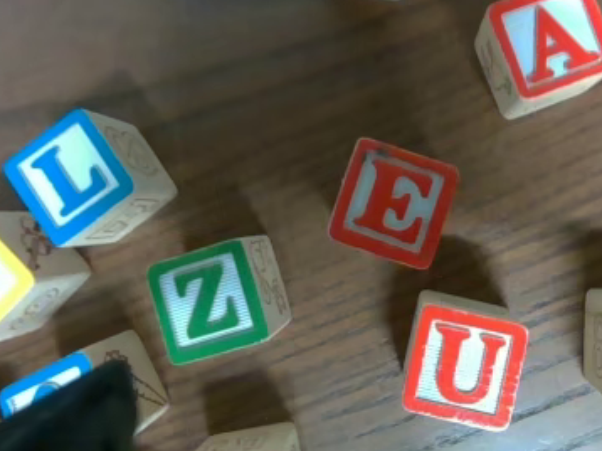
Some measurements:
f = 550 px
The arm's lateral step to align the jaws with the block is 5 cm to the right.
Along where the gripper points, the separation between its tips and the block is 8 cm.
